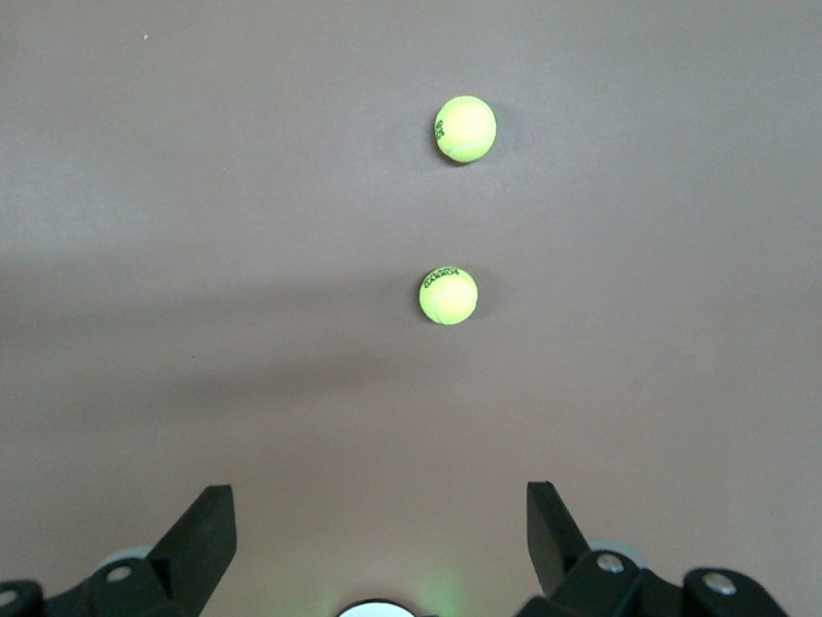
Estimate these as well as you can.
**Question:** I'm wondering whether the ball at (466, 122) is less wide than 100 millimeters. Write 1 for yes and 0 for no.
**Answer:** 1

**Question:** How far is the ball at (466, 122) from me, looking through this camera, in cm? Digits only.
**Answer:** 52.5

